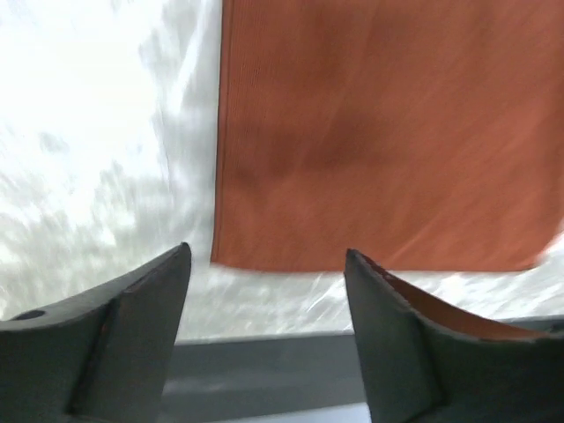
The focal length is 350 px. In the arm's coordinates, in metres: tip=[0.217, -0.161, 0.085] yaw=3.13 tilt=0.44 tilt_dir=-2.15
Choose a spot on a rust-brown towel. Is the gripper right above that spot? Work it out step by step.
Rust-brown towel: at (392, 128)
Spot straight below the gripper: (244, 188)
Gap right in the image ~ 0.089 m
Gap up in the image ~ 0.034 m
Image right, in the arm's axes = (cos(yaw), sin(yaw)) = (cos(3.13), sin(3.13)) = (-1.000, 0.012)
Image up, in the arm's axes = (-sin(yaw), cos(yaw)) = (-0.012, -1.000)
Move = gap right * image right + gap up * image up = 0.089 * (-1.000, 0.012) + 0.034 * (-0.012, -1.000) = (-0.089, -0.033) m
New position = tip + move = (0.217, -0.161) + (-0.089, -0.033) = (0.128, -0.194) m
Distance to move = sqrt((-0.089)**2 + (-0.033)**2) = 0.095 m
Lined up (within 0.02 m)? 0.095 >= 0.02, so no
